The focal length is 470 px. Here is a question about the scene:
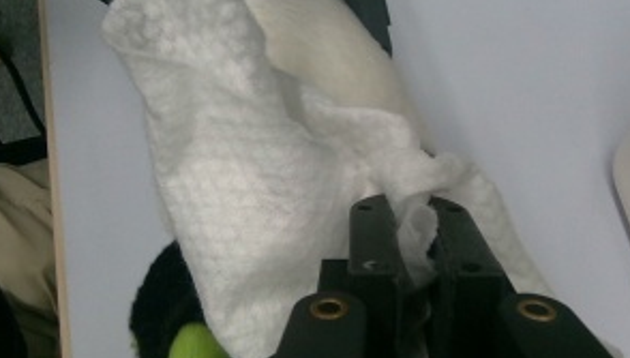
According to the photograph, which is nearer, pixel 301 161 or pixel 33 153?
pixel 301 161

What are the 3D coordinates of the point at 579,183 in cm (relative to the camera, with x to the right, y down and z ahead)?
(16.2, 0.2, 27.0)

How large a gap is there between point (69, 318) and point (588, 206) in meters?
0.298

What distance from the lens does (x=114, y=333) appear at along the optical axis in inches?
9.79

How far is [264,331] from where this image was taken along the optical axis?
105mm

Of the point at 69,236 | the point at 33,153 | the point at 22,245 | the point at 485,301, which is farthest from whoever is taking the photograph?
the point at 33,153

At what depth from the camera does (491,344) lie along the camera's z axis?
7.1cm

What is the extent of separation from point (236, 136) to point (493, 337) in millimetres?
68

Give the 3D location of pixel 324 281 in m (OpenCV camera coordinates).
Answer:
(0.002, 0.019, 0.084)

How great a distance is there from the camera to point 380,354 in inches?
2.93

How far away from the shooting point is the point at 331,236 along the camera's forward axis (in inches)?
4.38

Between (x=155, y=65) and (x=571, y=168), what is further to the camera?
(x=571, y=168)

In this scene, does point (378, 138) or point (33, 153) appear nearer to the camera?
point (378, 138)

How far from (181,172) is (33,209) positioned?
34.8cm

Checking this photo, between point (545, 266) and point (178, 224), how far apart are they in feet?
0.713

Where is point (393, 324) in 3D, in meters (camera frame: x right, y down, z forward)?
(0.013, 0.024, 0.074)

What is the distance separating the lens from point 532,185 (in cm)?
27.1

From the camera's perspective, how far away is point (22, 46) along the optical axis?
1186 millimetres

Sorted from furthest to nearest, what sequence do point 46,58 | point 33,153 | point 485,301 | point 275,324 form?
point 33,153 > point 46,58 > point 275,324 > point 485,301

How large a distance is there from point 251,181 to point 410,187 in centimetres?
3.9

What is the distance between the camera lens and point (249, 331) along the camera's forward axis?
0.105 meters

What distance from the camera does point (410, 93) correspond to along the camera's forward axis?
301 mm

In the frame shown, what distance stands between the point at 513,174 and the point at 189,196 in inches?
8.82
